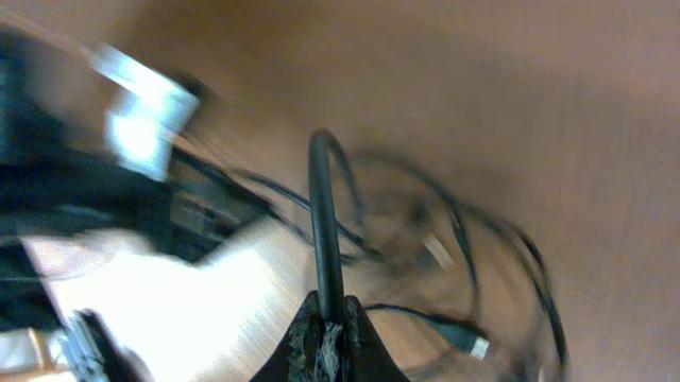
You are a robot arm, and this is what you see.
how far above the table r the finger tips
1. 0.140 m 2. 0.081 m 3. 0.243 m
3
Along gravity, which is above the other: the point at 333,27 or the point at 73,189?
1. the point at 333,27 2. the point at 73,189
2
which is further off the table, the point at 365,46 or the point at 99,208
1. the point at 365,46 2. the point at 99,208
2
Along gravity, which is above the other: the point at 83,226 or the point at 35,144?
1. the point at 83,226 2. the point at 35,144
2
